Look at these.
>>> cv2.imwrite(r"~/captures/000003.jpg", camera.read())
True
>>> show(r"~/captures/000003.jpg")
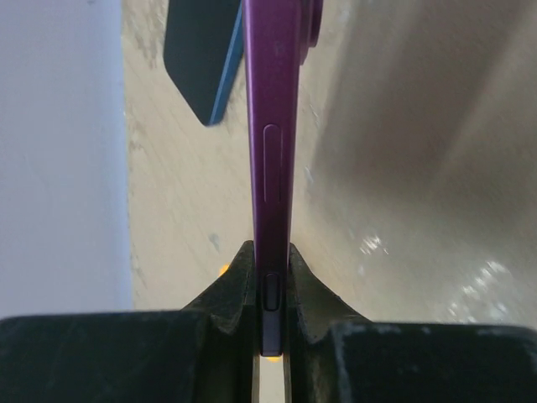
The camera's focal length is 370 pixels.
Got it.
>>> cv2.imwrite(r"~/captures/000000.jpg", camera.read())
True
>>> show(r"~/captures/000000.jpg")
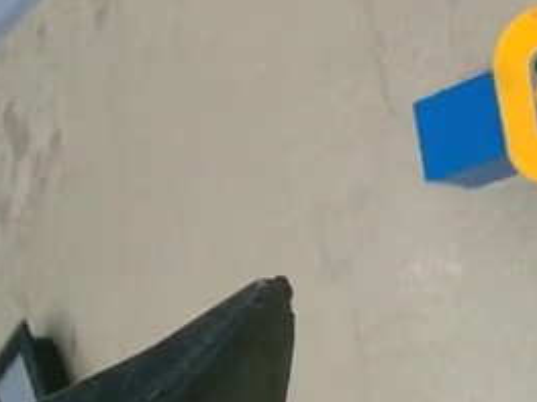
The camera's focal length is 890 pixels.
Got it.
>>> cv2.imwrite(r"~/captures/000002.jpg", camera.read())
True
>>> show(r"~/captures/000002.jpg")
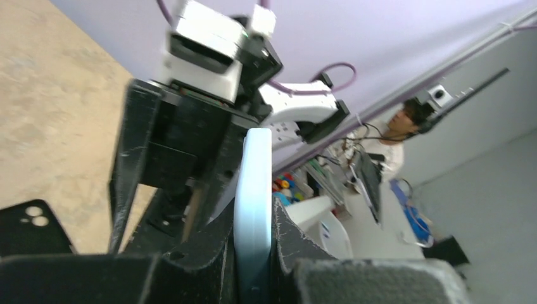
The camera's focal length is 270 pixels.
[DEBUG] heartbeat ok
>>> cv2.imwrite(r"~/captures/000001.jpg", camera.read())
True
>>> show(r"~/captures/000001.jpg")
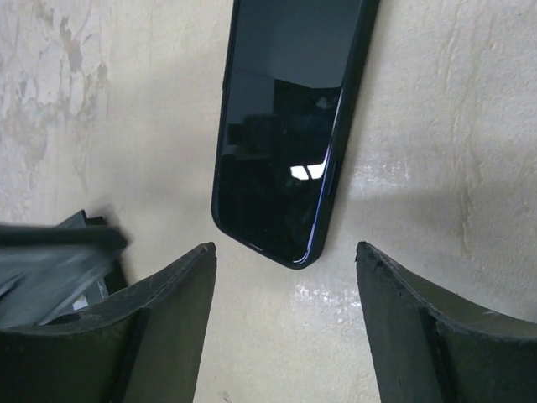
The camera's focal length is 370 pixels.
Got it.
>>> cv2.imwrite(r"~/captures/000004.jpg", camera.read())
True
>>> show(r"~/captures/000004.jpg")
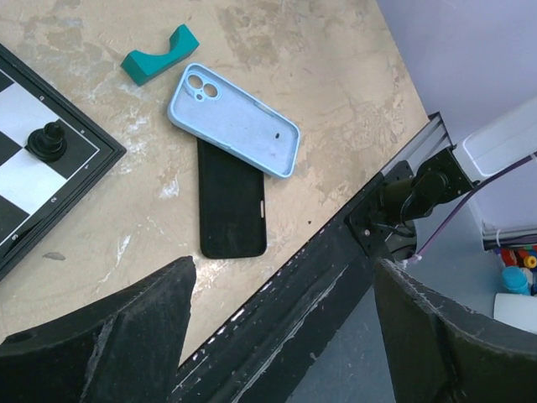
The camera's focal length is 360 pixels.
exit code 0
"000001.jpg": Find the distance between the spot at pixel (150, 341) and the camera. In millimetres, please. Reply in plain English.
From where the picture was taken, the spot at pixel (150, 341) is about 80 millimeters away.
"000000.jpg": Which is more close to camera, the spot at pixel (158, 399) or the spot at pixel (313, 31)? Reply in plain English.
In the comparison between the spot at pixel (158, 399) and the spot at pixel (313, 31), the closer to the camera is the spot at pixel (158, 399).
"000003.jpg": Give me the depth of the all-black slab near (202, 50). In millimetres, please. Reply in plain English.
From the lens, the all-black slab near (202, 50) is about 219 millimeters away.
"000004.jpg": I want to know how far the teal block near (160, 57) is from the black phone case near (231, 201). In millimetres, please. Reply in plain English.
The Euclidean distance from the teal block near (160, 57) to the black phone case near (231, 201) measures 156 millimeters.
